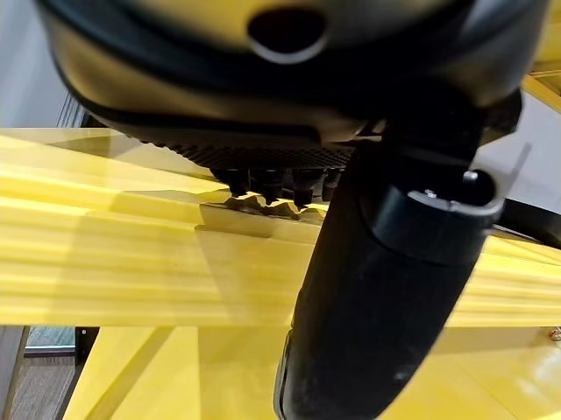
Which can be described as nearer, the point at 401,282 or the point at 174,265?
the point at 401,282

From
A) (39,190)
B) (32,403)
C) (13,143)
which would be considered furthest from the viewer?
(32,403)

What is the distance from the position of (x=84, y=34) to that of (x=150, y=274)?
8.2cm

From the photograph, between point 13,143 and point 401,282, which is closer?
point 401,282

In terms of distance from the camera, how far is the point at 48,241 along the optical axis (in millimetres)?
94

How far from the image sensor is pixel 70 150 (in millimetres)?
158

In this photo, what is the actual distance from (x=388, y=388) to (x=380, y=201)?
6.1 centimetres

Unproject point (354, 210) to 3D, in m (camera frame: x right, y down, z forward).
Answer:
(0.016, -0.003, 0.067)

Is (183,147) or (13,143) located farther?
(13,143)

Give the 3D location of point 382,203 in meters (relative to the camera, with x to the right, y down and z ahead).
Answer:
(0.021, -0.004, 0.061)

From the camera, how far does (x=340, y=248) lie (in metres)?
0.071

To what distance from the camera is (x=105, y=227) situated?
0.319ft

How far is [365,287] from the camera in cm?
7.0

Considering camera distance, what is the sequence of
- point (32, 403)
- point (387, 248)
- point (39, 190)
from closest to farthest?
point (387, 248) < point (39, 190) < point (32, 403)

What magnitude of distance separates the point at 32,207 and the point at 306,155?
0.315ft

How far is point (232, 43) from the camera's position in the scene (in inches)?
1.83

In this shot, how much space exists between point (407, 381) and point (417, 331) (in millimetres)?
20

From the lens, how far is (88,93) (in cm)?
5.6

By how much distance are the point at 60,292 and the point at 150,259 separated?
0.034m

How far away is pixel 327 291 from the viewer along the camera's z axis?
0.251ft

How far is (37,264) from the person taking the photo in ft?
0.313

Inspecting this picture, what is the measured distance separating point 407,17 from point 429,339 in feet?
0.252

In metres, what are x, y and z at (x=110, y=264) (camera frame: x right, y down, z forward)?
(-0.068, 0.016, 0.100)
